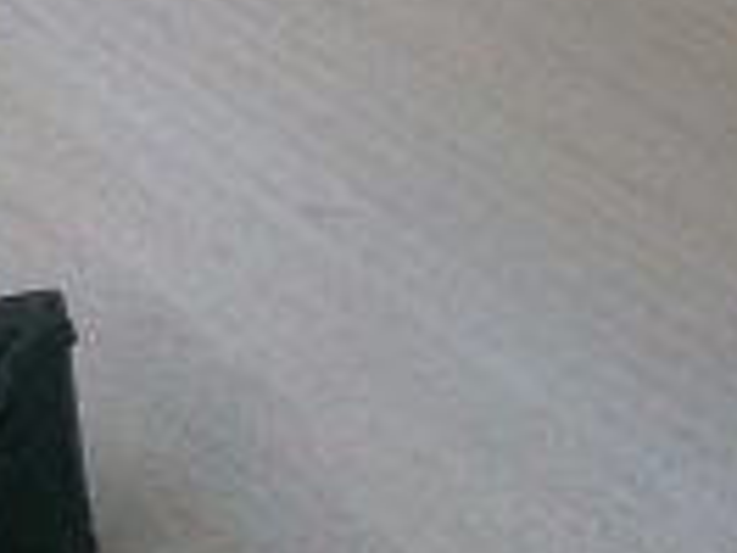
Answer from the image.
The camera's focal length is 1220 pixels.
Can you tell how far the spot at <25, 522> is from the camera in cm?
Seen from the camera, the spot at <25, 522> lies at a depth of 8.1 cm.
What is the depth value of the spot at <516, 382> in cm?
In camera coordinates, the spot at <516, 382> has a depth of 11.0 cm.
Please estimate how far the spot at <276, 220> lies from the spot at <466, 293>. Give it in cm.
The direct distance between the spot at <276, 220> and the spot at <466, 293> works out to 2.0 cm.
distance the spot at <678, 499> and the spot at <298, 103>
Give it in cm.
The estimated distance from the spot at <298, 103> to the spot at <678, 499> is 5.5 cm.
Along the viewing direction, how far away is the spot at <678, 499> in cm?
By my estimate, the spot at <678, 499> is 10.4 cm from the camera.
Based on this photo, what's the distance between the spot at <25, 522> and the spot at <516, 382> in cm?
Taking depth into account, the spot at <25, 522> and the spot at <516, 382> are 4.6 cm apart.
Can you tell how far the spot at <276, 220> is from the camera in cm?
Along the camera's viewing axis, the spot at <276, 220> is 11.9 cm out.
